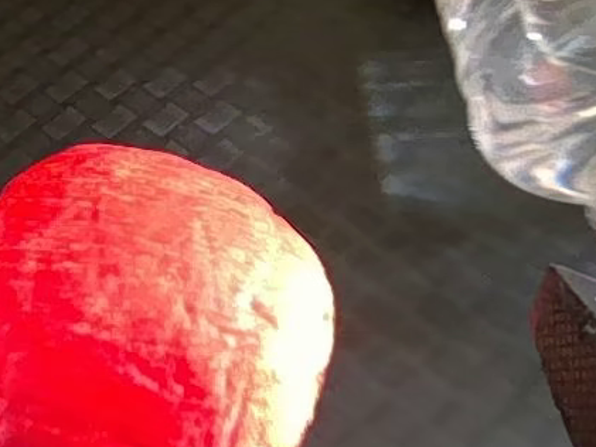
Depth estimate for the point at (204, 31), please. (Unit: inches) Format: JSON -> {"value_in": 12.2}
I want to know how far the point at (87, 287) is from the camera. (Unit: inches) Format: JSON -> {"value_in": 6.7}
Given the point at (234, 219) and the point at (33, 118), return the one farther from the camera. Format: JSON -> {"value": "point at (33, 118)"}
From where this photo was taken, how far away is the point at (30, 304)? (Unit: inches) Format: JSON -> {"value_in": 6.7}
How far is the point at (33, 118) to the point at (510, 125)? (Unit: inches) Format: JSON -> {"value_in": 5.5}
What distance is there between the point at (87, 287) and the point at (421, 313)? (Unit: inches) Format: JSON -> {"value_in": 4.5}
